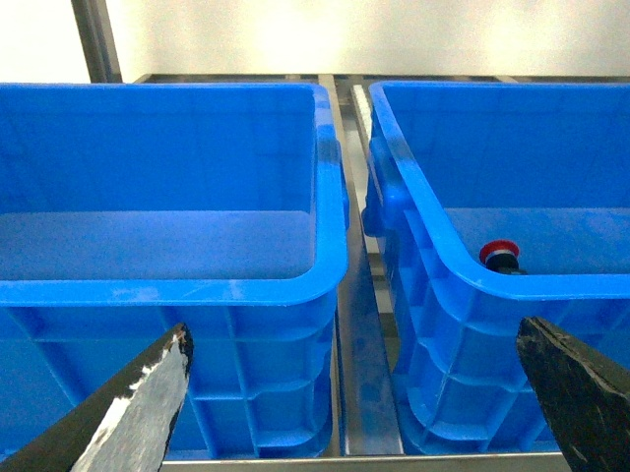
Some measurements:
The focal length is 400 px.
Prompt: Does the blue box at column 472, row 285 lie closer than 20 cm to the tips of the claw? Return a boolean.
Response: true

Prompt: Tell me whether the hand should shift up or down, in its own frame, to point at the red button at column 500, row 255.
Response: down

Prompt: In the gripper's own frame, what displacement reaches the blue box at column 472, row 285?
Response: 5.3 cm to the right, 2.9 cm down, 6.2 cm forward

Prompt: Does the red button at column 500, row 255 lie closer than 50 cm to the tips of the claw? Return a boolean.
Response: true

